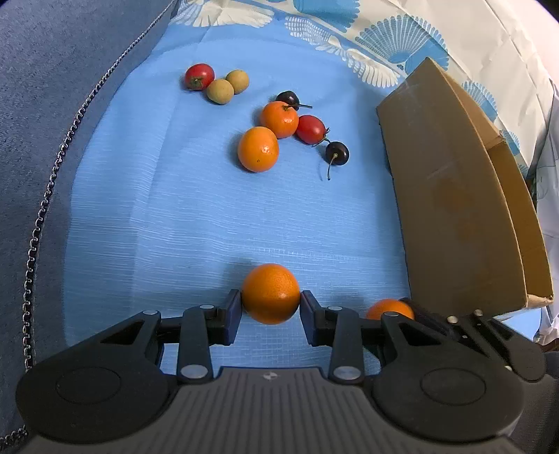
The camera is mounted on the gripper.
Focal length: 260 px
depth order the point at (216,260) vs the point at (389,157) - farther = The point at (389,157)
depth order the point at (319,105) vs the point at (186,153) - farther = The point at (319,105)
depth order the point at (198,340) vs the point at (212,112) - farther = The point at (212,112)
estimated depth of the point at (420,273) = 24.9 cm
